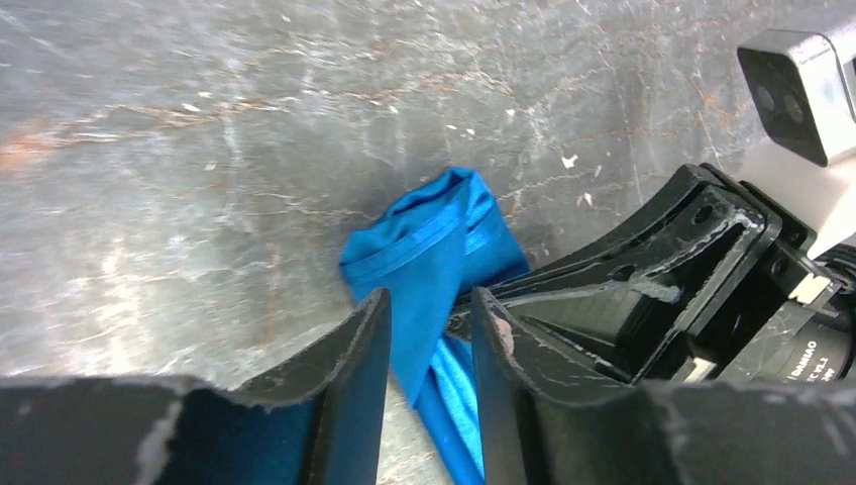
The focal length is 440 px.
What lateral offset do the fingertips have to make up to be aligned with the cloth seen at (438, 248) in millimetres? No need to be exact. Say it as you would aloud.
Four millimetres right.
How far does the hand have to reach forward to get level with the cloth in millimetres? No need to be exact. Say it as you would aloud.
Twenty-nine millimetres.
